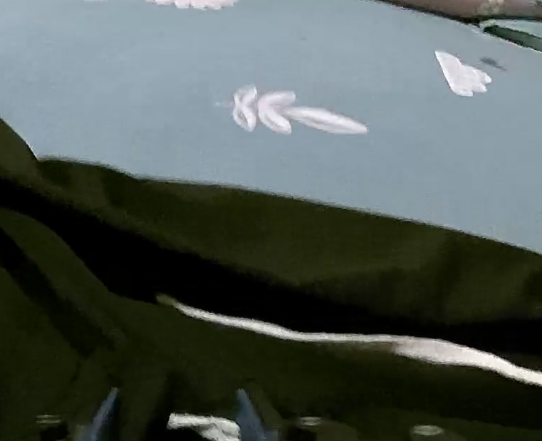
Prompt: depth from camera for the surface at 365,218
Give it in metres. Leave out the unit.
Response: 0.296

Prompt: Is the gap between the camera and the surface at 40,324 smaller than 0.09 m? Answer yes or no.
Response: no

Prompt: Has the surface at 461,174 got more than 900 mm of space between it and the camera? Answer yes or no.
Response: no

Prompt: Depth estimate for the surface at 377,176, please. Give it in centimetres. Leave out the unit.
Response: 37.8

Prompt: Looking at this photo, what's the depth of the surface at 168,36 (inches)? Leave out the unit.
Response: 22.1

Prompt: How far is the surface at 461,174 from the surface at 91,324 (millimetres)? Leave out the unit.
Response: 323

